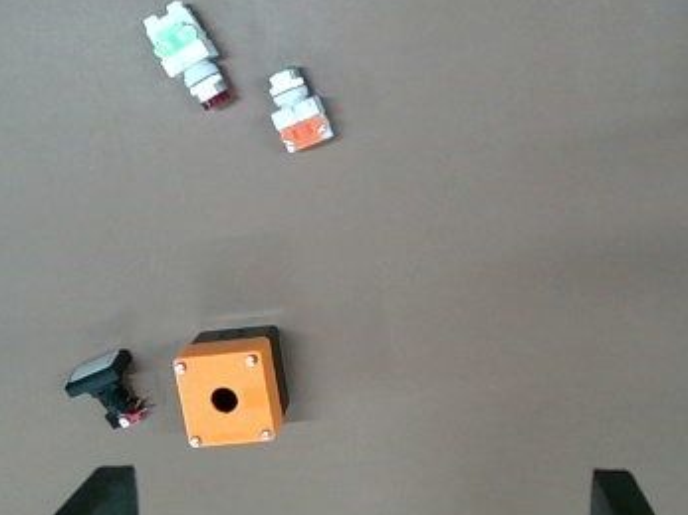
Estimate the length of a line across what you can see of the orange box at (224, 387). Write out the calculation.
Actual size: about 8.3 cm
Opposite edges: (179, 392), (284, 381)
Size in pixels = sqrt((284 - 179)^2 + (392 - 381)^2) = 106 px
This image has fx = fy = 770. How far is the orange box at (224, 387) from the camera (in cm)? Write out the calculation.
Distance = focal length * actual size / size in pixels = 770 * 8.3 / 106 = 60.3 cm
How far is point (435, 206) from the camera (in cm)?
63.6
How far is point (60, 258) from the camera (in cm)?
65.7
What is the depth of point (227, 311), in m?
0.661
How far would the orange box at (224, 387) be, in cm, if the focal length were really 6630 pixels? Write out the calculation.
Distance = focal length * actual size / size in pixels = 6630 * 8.3 / 106 = 519.1 cm
